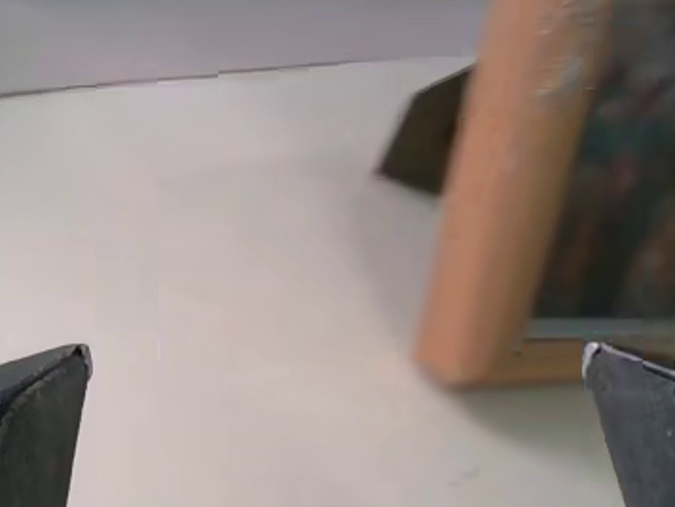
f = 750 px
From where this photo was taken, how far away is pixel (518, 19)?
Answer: 17.9 centimeters
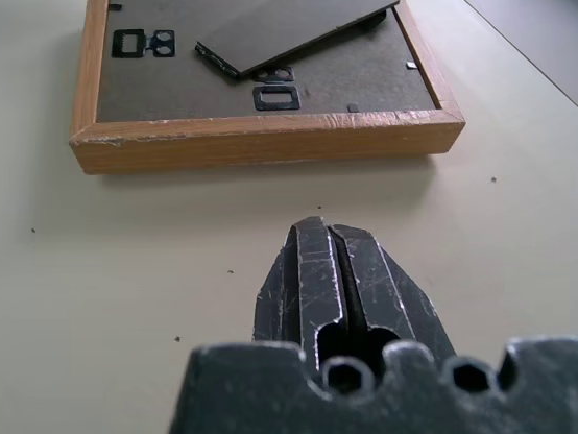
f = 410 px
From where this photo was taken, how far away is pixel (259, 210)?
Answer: 16.9 centimeters
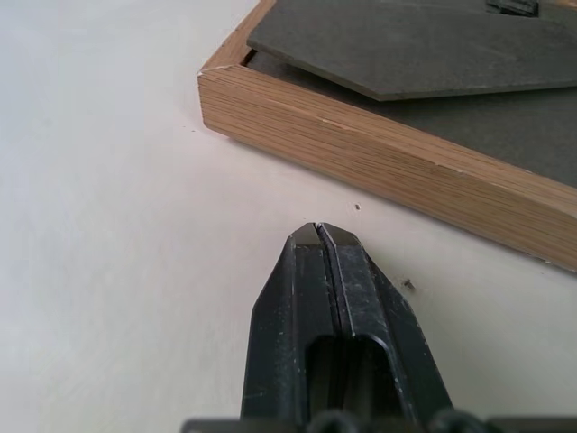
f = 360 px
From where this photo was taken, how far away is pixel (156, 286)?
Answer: 9.6 centimeters
